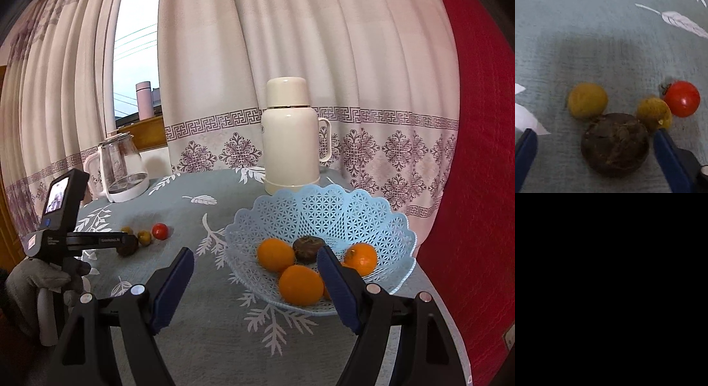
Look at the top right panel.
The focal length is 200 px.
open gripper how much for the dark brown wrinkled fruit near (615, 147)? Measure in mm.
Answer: 43 mm.
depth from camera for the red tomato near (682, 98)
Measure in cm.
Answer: 14.0 cm.
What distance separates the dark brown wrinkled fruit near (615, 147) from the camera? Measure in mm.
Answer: 110 mm.
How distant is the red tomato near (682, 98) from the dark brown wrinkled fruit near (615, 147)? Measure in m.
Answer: 0.066 m.
